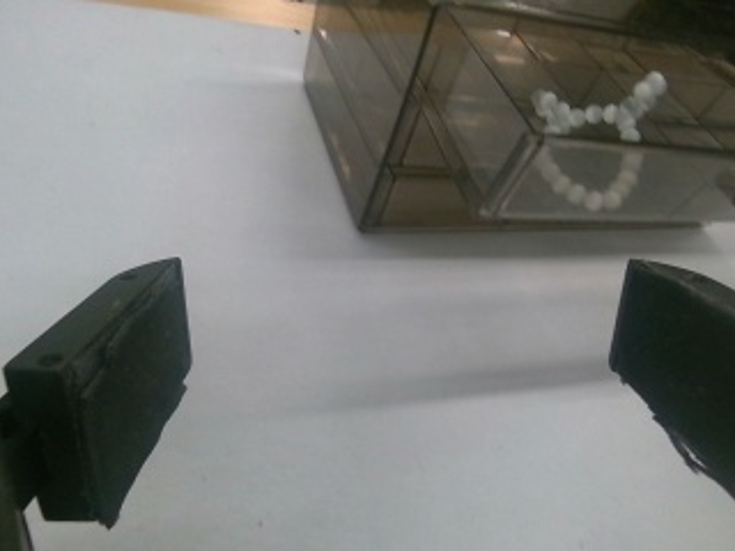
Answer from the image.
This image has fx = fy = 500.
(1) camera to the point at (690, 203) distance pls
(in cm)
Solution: 17.1 centimeters.
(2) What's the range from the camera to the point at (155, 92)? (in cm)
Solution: 26.7 centimeters.
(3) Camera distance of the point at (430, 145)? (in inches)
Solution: 8.0 inches.
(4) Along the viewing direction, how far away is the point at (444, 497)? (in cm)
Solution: 16.3 centimeters.
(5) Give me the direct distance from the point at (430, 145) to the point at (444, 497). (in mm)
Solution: 131 millimeters.
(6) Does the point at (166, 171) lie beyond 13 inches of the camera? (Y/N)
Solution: N.
